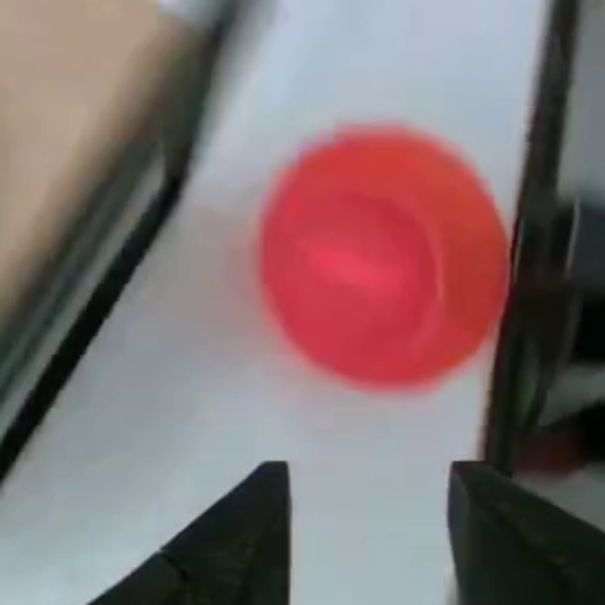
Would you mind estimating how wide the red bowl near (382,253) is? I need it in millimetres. 138
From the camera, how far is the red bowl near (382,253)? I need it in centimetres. 38.8
